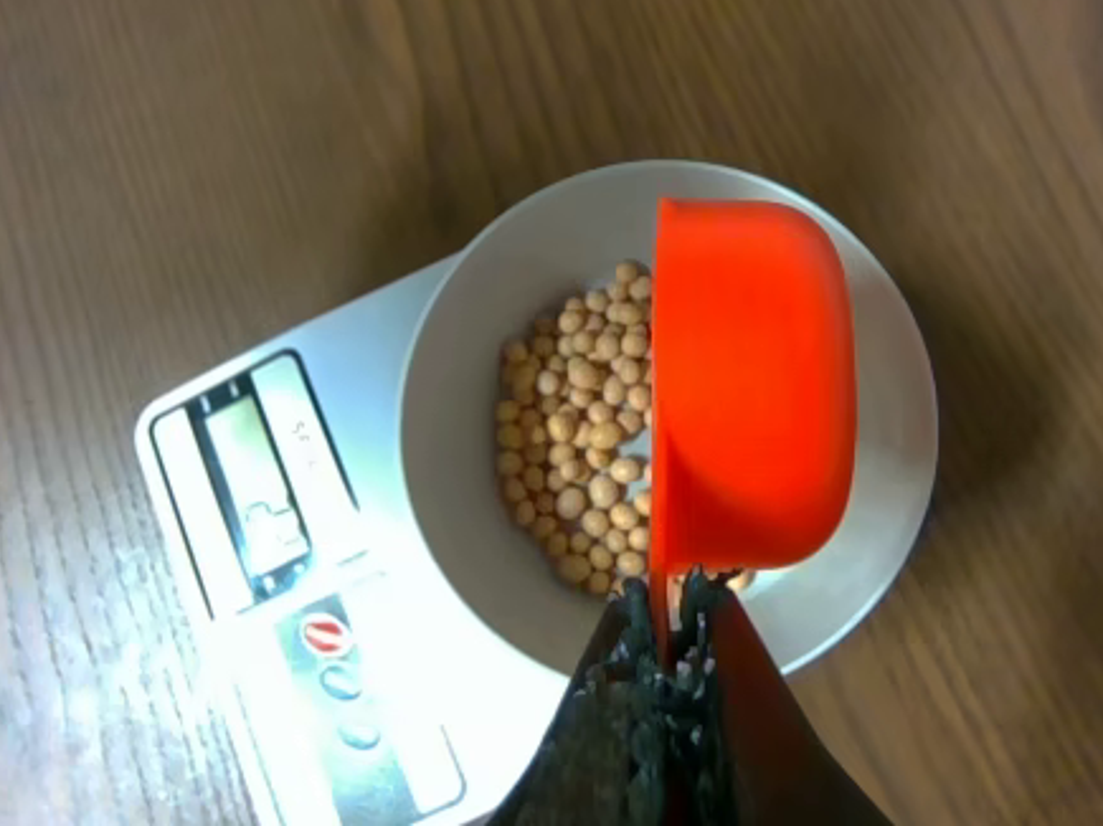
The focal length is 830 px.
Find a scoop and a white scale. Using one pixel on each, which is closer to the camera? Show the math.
Scoop: at (749, 302), depth ≈ 11.9 cm
White scale: at (384, 703), depth ≈ 23.3 cm
Comparison: 11.9 < 23.3
Closer to the camera: scoop
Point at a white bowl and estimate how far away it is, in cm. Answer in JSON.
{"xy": [581, 226], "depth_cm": 20.5}
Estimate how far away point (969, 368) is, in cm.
26.5
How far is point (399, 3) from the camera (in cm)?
29.8
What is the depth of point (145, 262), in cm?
28.2
